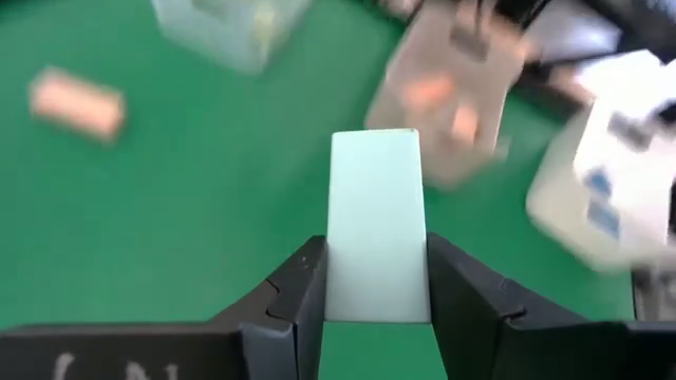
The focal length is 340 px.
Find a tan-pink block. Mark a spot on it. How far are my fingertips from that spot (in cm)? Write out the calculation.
Where the fingertips would meet: at (372, 253), depth: about 11.0 cm
Tan-pink block: at (82, 105), depth: about 28.1 cm
Ahead = object depth - fingertip depth = 28.1 - 11.0 = 17.1 cm
Right of the fingertips: about -22.4 cm
Down from the fingertips: about -9.2 cm
Straight-line distance = sqrt(ahead^2 + right^2 + down^2) = sqrt(17.1^2 + (-22.4)^2 + (-9.2)^2) = 29.6 cm
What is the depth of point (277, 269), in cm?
7.8
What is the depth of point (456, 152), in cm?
33.0
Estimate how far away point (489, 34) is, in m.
0.424
